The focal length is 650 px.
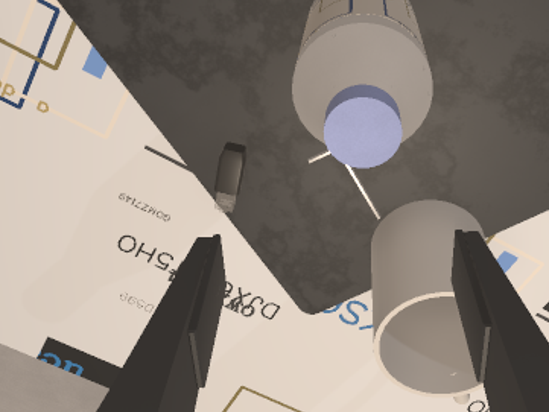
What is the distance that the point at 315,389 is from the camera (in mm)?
520

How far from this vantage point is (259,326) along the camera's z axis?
491 mm

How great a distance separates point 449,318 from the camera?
0.428m

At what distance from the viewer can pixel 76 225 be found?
46.1 centimetres

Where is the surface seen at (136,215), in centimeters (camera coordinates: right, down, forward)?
(-9.2, 0.5, 45.1)

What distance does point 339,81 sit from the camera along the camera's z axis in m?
0.257

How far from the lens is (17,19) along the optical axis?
386mm

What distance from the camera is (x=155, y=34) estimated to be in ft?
1.248

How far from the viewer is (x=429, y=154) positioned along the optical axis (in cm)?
40.1

